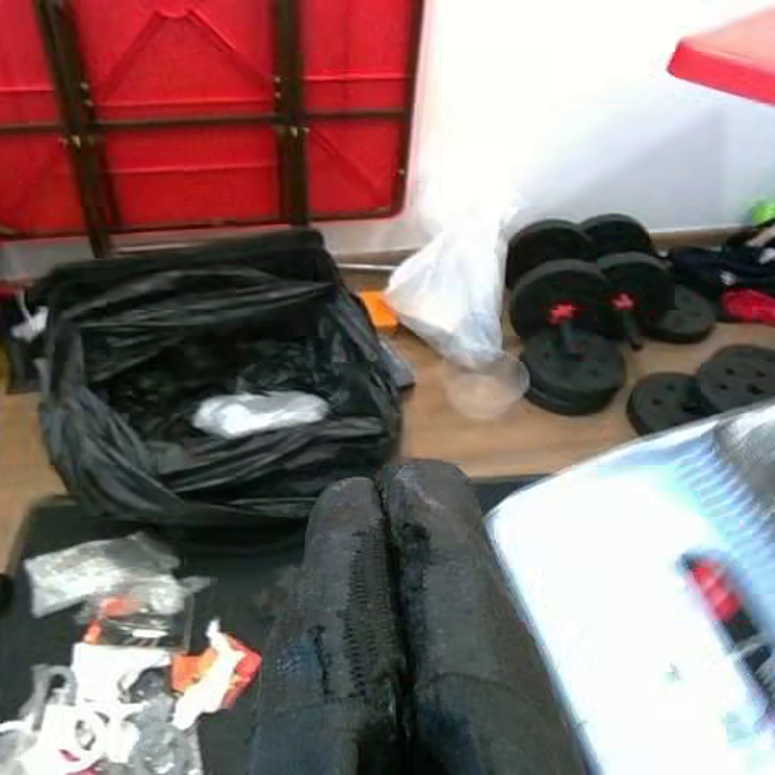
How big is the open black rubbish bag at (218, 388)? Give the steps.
Real size ≈ 50.3 cm
Opposite edges: (41, 414), (385, 365)
Size in pixels = √((385 − 41)² + (414 − 365)²) = 347 px
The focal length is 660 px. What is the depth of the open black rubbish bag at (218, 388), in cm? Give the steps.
Depth = focal length × real size ÷ size in pixels = 660 × 50.3 ÷ 347 = 95.7 cm
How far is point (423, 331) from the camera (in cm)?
139.3
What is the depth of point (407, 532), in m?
0.075
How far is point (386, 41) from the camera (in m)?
1.196
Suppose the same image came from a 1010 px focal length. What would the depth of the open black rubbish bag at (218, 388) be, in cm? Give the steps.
Depth = focal length × real size ÷ size in pixels = 1010 × 50.3 ÷ 347 = 146.4 cm
